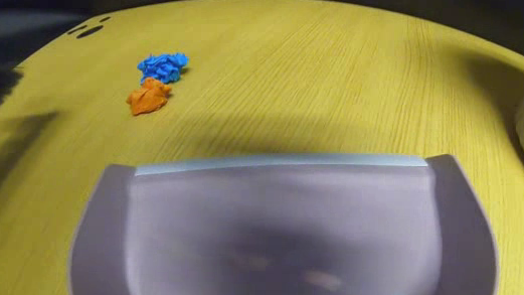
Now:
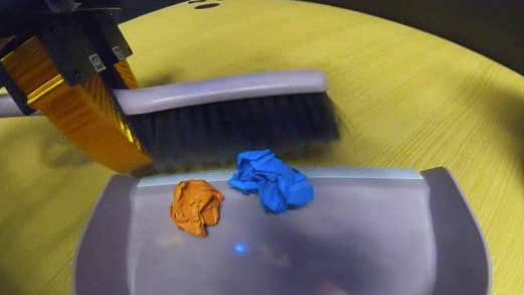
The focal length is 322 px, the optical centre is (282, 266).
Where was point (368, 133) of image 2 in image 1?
[337, 121]
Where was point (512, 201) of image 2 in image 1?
[498, 163]
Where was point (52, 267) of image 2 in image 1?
out of view
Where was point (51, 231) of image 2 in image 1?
out of view
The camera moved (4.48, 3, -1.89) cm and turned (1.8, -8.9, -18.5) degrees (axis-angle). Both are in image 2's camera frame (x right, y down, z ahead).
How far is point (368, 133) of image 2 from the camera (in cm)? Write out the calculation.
Match in image 1: (337, 121)
Lens distortion: too large to triangulate
Depth by eye ≈ 21.3 cm
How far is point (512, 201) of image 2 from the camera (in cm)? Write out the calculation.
Match in image 1: (498, 163)
Lens distortion: too large to triangulate
Depth by eye ≈ 18.2 cm
